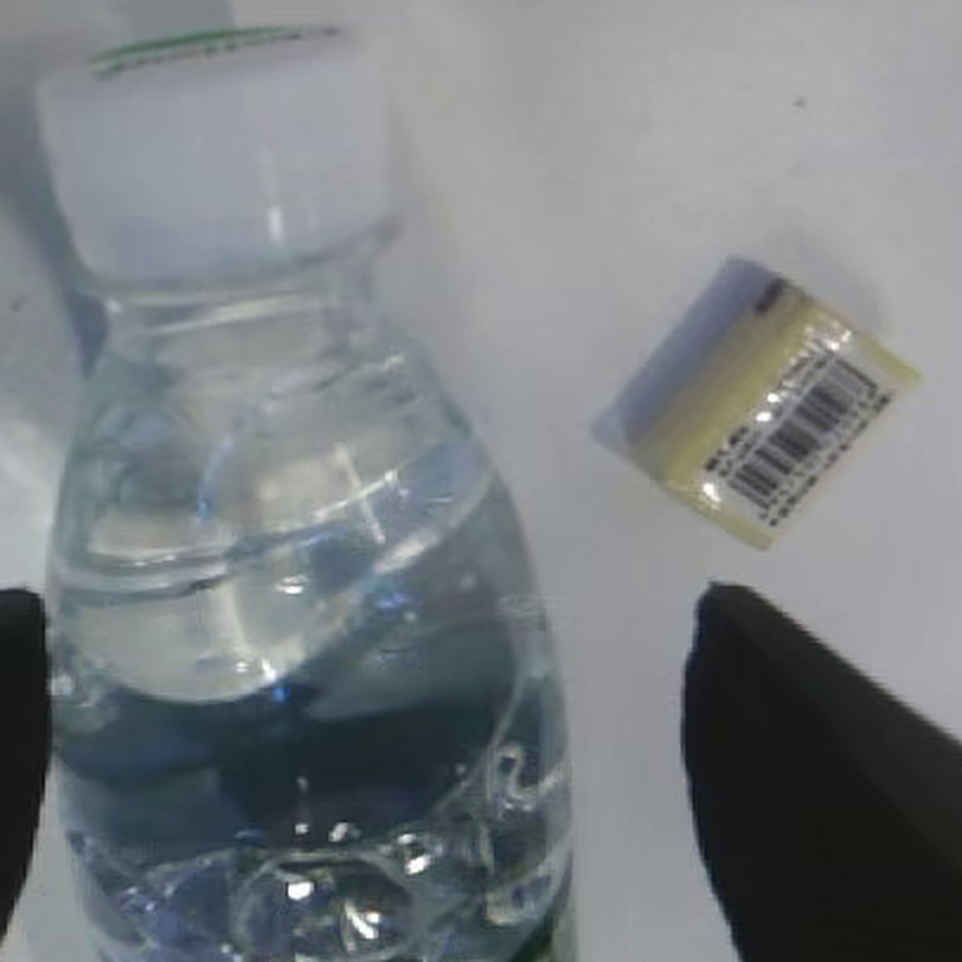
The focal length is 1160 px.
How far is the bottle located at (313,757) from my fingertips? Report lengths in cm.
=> 1.0 cm
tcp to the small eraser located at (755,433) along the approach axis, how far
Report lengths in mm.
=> 39 mm
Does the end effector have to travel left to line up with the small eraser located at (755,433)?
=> no
